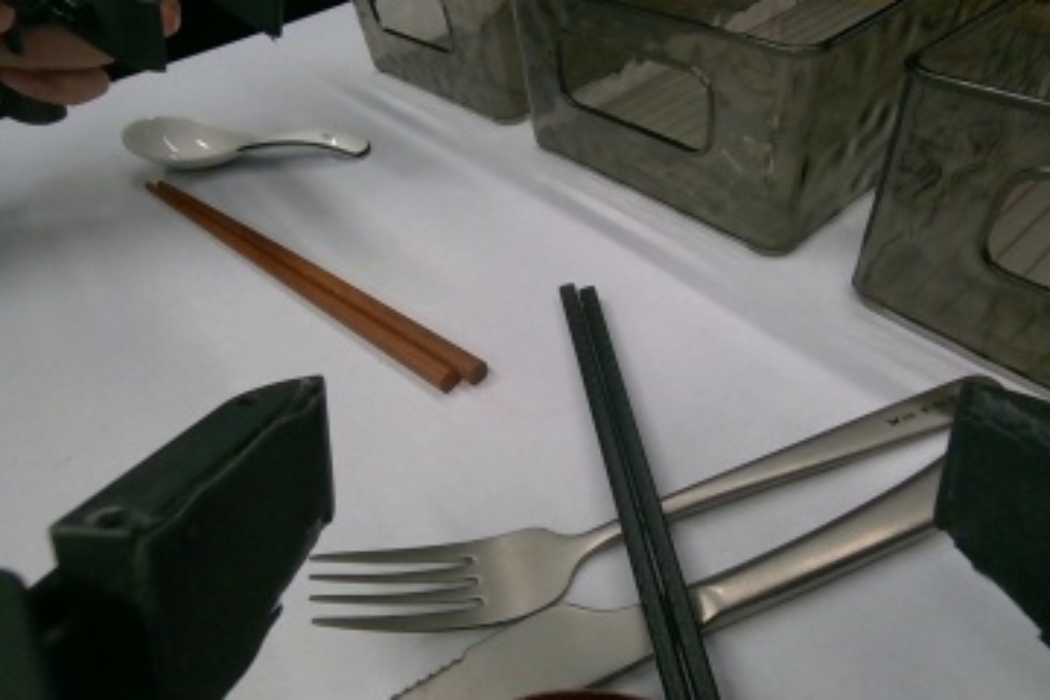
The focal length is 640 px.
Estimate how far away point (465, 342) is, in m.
0.23
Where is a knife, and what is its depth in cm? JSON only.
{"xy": [768, 573], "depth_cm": 14.9}
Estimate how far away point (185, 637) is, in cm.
6.0
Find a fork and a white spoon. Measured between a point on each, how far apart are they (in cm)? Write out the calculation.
Fork: at (535, 564), depth ≈ 16.2 cm
White spoon: at (223, 141), depth ≈ 34.9 cm
Difference in the image plane ≈ 25.0 cm
Depth difference = 34.9 - 16.2 = 18.7 cm
Straight-line distance = √(difference in the image plane² + depth difference²) = √(25.0² + 18.7²) = 31.2 cm
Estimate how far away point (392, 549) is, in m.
0.17
